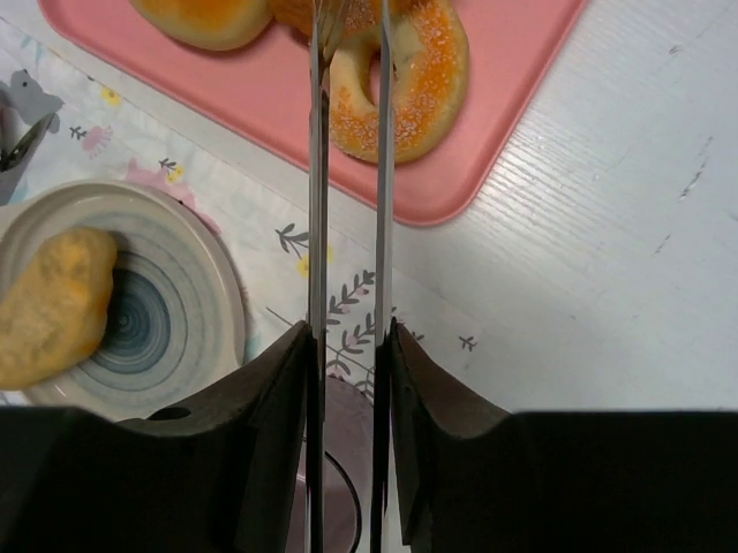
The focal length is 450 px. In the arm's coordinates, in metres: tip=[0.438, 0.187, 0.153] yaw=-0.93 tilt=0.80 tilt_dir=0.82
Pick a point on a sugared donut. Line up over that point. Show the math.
Sugared donut: at (429, 37)
Spot straight below the gripper: (396, 289)
Gap right in the image ~ 0.020 m
Gap up in the image ~ 0.130 m
Image right, in the arm's axes = (cos(yaw), sin(yaw)) = (cos(-0.93), sin(-0.93)) = (0.598, -0.802)
Image up, in the arm's axes = (-sin(yaw), cos(yaw)) = (0.802, 0.598)
Move = gap right * image right + gap up * image up = 0.020 * (0.598, -0.802) + 0.130 * (0.802, 0.598) = (0.116, 0.062) m
Goal = tip + move = (0.438, 0.187) + (0.116, 0.062) = (0.554, 0.249) m
Distance to move = sqrt(0.116**2 + 0.062**2) = 0.132 m
Lined up before moving (within 0.02 m)? 0.132 >= 0.02, so no
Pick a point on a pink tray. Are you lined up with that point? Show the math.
Pink tray: at (251, 89)
Spot straight below the gripper: (396, 289)
Gap right in the image ~ -0.090 m
Gap up in the image ~ 0.122 m
Image right, in the arm's axes = (cos(yaw), sin(yaw)) = (cos(-0.93), sin(-0.93)) = (0.598, -0.802)
Image up, in the arm's axes = (-sin(yaw), cos(yaw)) = (0.802, 0.598)
Move = gap right * image right + gap up * image up = -0.090 * (0.598, -0.802) + 0.122 * (0.802, 0.598) = (0.044, 0.145) m
Goal = tip + move = (0.438, 0.187) + (0.044, 0.145) = (0.482, 0.332) m
Distance to move = sqrt(0.044**2 + 0.145**2) = 0.152 m
Lined up (within 0.02 m)? 0.152 >= 0.02, so no
